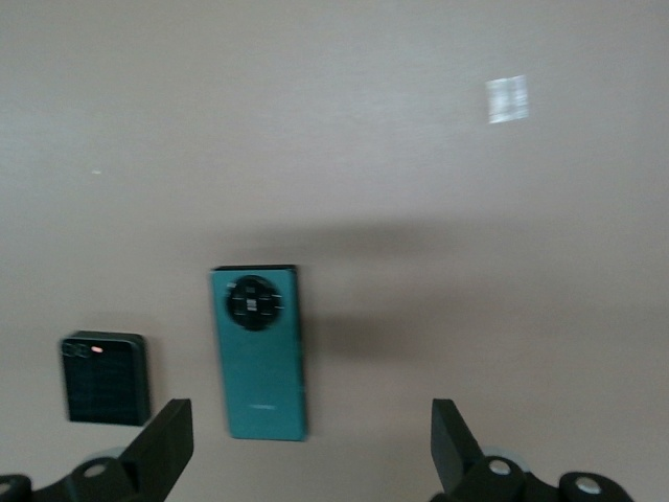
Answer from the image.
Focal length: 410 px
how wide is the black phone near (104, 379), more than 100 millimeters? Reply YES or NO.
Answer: NO
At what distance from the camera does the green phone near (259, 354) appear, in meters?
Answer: Maybe 0.335 meters.
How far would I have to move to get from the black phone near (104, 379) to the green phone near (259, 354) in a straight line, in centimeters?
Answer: Best guess: 14.4 centimeters.
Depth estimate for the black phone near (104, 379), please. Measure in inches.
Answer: That's 13.9 inches.
